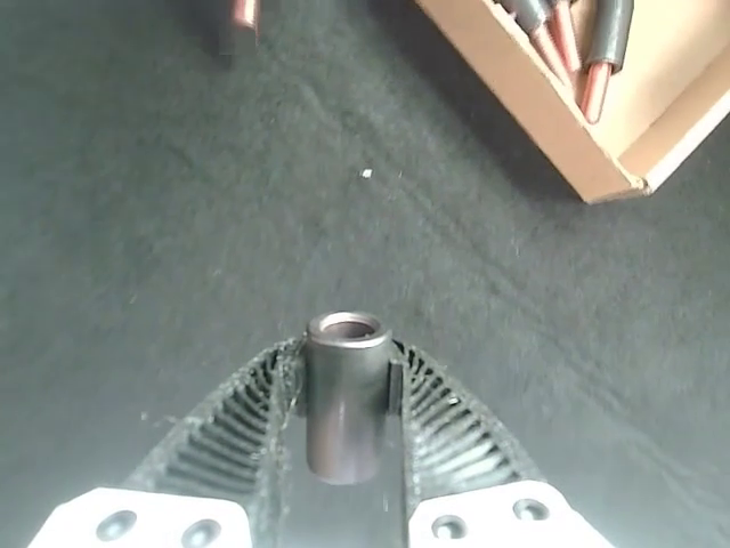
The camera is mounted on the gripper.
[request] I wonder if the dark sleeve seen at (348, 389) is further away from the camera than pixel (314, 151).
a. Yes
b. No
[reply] b. No
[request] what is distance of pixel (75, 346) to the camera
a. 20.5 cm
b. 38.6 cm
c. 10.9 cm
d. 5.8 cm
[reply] a. 20.5 cm
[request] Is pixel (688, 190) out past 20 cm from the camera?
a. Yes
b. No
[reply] a. Yes
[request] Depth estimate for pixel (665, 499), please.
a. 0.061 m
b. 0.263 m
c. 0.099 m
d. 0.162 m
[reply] b. 0.263 m
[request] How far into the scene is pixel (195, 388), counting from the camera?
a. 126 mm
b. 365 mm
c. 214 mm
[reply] c. 214 mm
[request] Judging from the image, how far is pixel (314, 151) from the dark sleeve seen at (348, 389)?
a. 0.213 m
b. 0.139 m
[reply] b. 0.139 m
